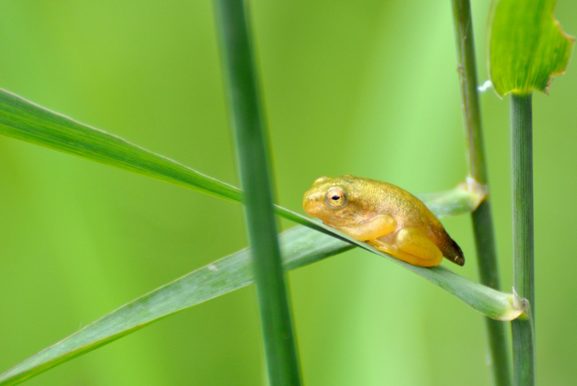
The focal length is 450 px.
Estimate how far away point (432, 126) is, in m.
0.05
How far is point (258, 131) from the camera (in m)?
0.02
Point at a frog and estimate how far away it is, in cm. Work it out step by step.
Position in the image: (382, 219)
Edges: (311, 187), (464, 256)
Apparent span = √((464 − 311)² + (256 − 187)²) = 168 px
Actual span ≈ 1.8 cm
Depth = focal length × actual span / apparent span = 450 × 1.8 / 168 = 4.8 cm
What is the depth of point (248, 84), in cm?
1.7
